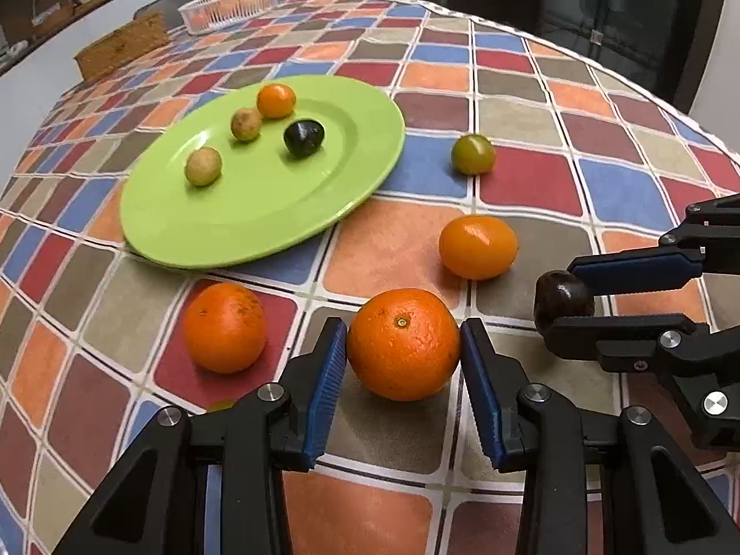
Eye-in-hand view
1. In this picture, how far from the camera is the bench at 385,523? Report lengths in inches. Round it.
roughly 4 in
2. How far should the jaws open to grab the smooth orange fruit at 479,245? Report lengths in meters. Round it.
roughly 0.04 m
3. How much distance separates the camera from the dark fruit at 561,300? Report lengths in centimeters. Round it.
roughly 12 cm
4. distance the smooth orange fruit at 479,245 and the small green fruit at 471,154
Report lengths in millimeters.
roughly 79 mm
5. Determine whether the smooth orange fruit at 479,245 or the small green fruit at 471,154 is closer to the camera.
the smooth orange fruit
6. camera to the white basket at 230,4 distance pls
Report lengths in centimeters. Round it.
roughly 57 cm
